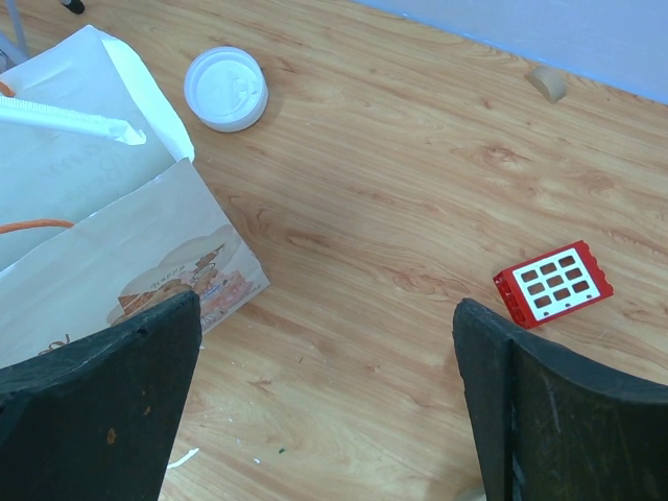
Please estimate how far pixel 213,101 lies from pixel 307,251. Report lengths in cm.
20.8 centimetres

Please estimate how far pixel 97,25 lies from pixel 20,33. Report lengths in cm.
9.3 centimetres

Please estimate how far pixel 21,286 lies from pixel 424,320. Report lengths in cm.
35.6 centimetres

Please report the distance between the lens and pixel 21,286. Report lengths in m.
0.226 metres

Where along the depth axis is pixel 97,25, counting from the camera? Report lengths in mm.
606 millimetres

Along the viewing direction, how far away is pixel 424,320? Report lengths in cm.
47.1 centimetres

